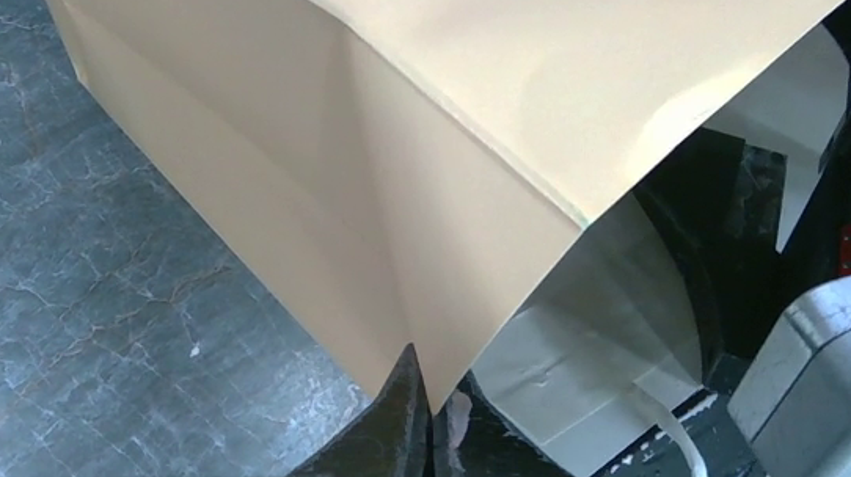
Q1. What's the approach distance from the fingertips to the brown paper bag located at [399, 68], in centimetres? A rough figure will do. Don't use digits.
A1. one centimetre

Q2. Sighting down the gripper, is the brown paper bag located at [399, 68] within 3 centimetres of that line?
A2. nope

